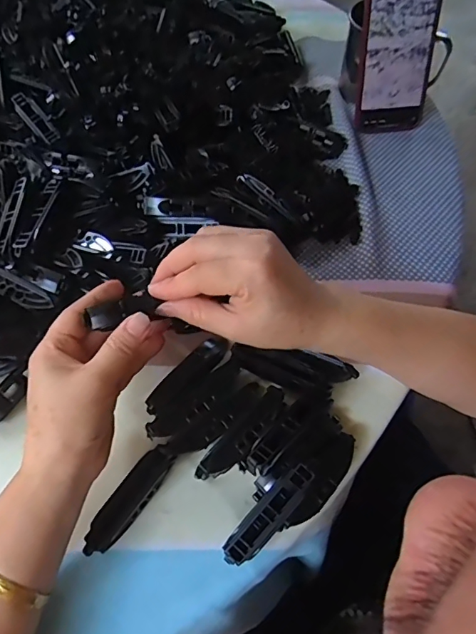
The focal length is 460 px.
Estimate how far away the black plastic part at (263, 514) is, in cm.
29.9
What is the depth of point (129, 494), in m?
0.30
